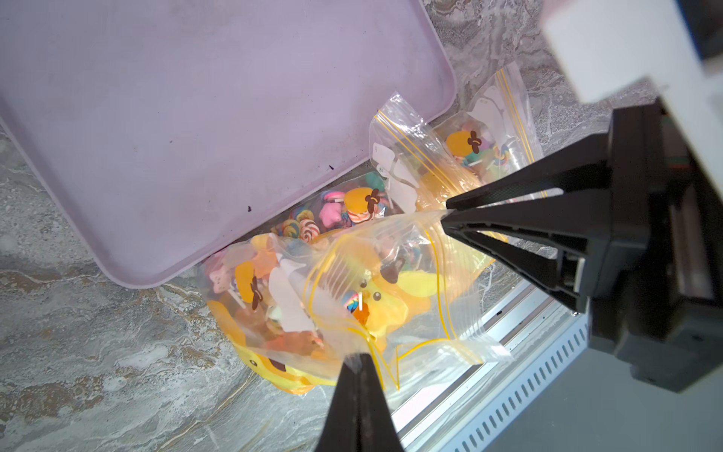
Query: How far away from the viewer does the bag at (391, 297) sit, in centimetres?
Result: Looking through the camera, the bag at (391, 297) is about 19.9 cm away.
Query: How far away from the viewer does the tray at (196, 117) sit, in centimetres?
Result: Looking through the camera, the tray at (196, 117) is about 23.2 cm away.
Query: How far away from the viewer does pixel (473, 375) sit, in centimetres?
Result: Looking through the camera, pixel (473, 375) is about 30.4 cm away.
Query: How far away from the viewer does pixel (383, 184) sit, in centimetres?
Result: Looking through the camera, pixel (383, 184) is about 23.4 cm away.
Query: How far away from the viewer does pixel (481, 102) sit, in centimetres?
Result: Looking through the camera, pixel (481, 102) is about 27.4 cm away.
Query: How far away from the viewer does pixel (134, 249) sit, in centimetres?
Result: Looking through the camera, pixel (134, 249) is about 22.2 cm away.
